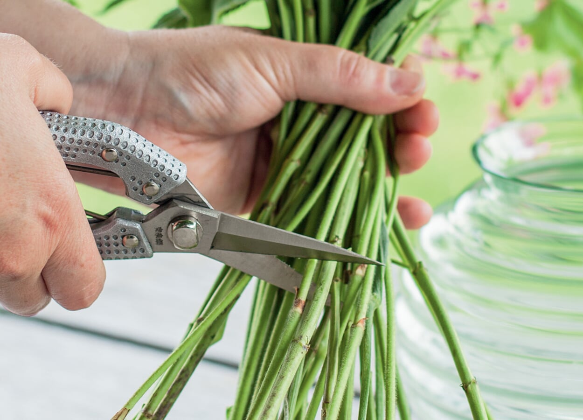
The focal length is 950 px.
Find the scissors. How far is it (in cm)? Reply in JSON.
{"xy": [175, 206], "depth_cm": 37.5}
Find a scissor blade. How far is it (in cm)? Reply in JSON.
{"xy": [277, 241], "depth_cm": 37.4}
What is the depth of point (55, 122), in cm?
35.6
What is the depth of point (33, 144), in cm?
33.2
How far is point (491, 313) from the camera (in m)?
0.43
